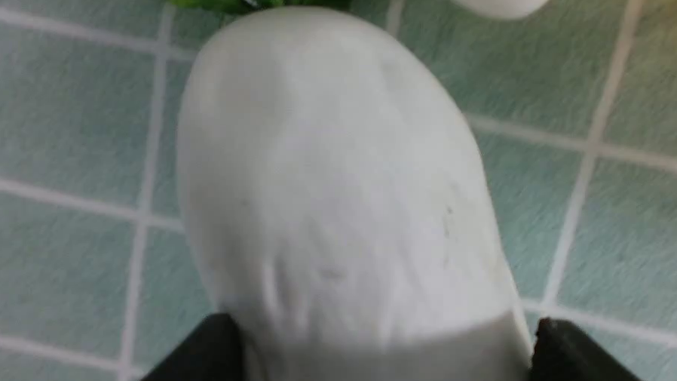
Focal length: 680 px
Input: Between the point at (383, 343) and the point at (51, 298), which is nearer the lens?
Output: The point at (383, 343)
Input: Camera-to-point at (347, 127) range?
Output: 10.4 cm
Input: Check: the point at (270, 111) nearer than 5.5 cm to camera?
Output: No
